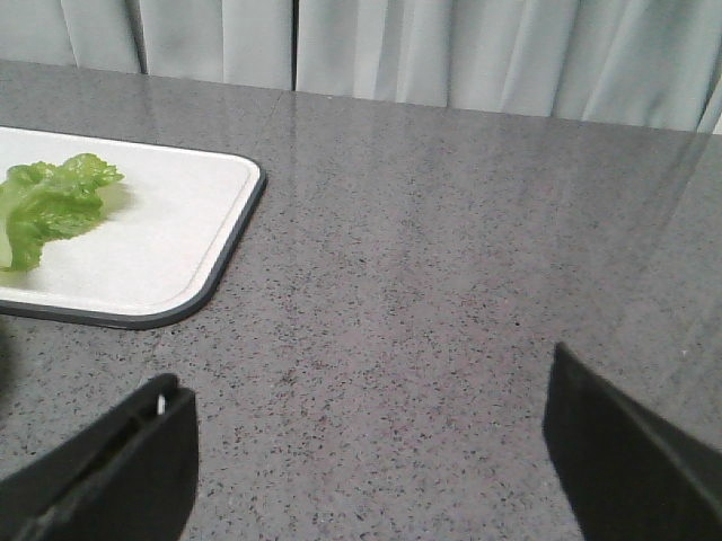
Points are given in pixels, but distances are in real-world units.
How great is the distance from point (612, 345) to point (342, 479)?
0.693 ft

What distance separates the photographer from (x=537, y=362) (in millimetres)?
361

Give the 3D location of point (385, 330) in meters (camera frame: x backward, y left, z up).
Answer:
(-0.374, -0.019, -0.049)

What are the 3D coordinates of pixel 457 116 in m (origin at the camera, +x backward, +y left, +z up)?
(-0.695, -0.125, 0.176)

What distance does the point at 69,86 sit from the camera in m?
0.668

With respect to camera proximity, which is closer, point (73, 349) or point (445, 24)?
point (73, 349)

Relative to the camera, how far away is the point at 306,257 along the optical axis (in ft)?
1.421

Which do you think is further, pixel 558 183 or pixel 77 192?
pixel 558 183

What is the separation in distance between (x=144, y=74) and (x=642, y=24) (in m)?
0.604

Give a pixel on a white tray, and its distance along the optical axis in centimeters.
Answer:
[169,254], 41.3 centimeters

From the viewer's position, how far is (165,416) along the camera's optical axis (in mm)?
100

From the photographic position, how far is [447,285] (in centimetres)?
41.8

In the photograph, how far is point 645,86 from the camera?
2.240ft

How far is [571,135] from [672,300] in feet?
0.994

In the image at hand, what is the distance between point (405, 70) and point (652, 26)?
0.933 feet

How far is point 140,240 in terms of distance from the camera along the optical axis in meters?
0.425

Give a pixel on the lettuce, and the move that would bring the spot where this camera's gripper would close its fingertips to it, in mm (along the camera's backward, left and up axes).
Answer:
(51, 205), offset (-311, 236, 72)

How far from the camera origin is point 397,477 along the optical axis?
0.287 m

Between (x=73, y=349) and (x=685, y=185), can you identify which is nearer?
(x=73, y=349)

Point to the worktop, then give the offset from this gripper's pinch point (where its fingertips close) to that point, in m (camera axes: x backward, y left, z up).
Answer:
(451, 282), offset (-0.305, -0.069, 0.013)
